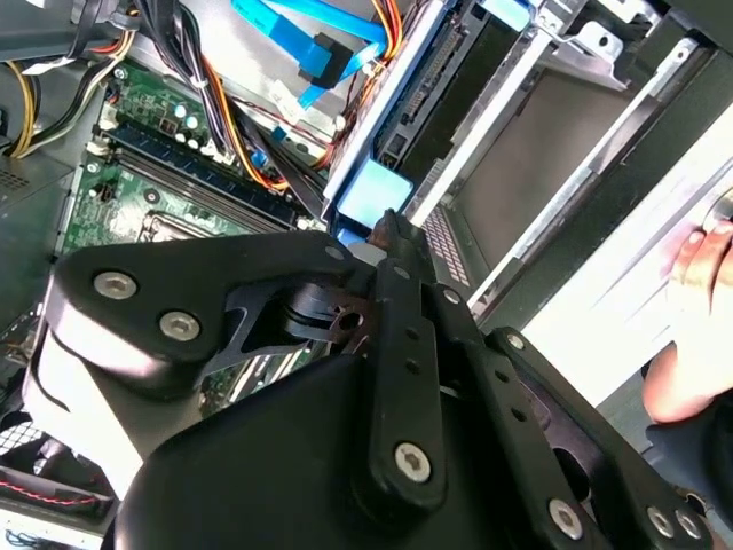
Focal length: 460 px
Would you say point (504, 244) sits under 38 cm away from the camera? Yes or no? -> yes
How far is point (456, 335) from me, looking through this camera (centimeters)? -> 11.2 cm
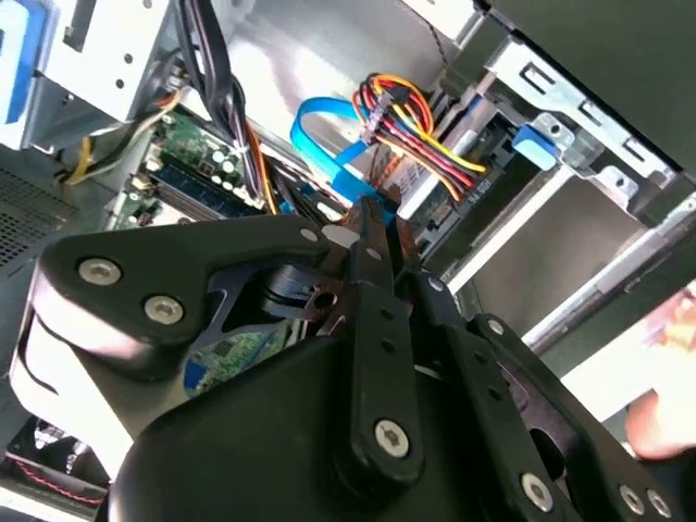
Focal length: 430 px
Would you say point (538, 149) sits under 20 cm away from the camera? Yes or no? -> yes
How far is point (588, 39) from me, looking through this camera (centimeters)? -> 12.9 cm
